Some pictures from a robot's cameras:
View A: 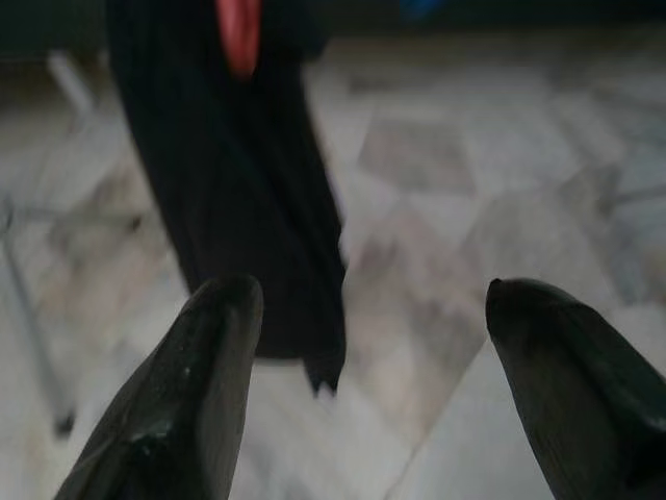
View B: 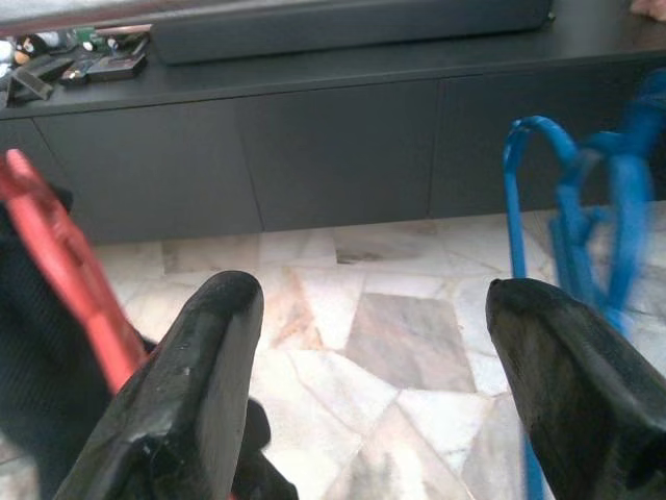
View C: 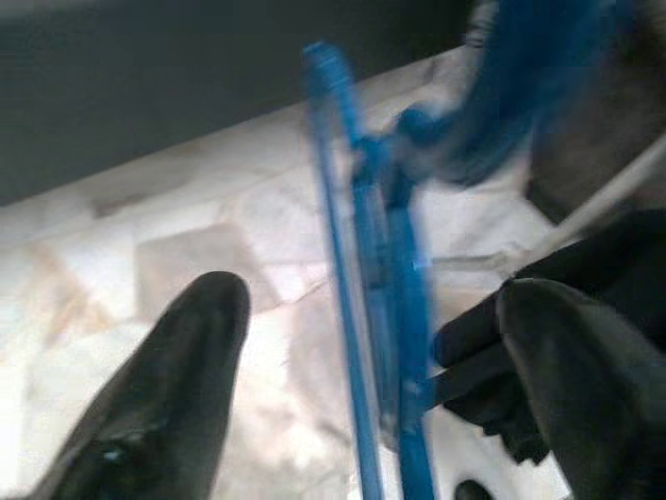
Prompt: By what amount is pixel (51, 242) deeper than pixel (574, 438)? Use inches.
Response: 35.3 inches

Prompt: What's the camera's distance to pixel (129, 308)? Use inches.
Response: 35.6 inches

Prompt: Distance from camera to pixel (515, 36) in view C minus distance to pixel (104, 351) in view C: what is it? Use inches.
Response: -31.2 inches

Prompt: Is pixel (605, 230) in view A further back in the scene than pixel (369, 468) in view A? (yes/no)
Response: yes

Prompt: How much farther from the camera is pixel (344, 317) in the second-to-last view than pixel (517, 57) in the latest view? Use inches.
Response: 37.6 inches

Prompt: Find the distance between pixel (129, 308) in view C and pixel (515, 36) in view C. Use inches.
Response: 38.5 inches

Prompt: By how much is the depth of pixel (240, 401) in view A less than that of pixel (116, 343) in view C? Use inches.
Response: 30.9 inches

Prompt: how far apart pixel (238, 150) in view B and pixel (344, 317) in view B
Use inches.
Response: 17.8 inches

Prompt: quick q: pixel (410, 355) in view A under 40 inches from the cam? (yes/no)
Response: yes

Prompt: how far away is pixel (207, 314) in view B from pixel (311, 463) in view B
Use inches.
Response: 32.9 inches

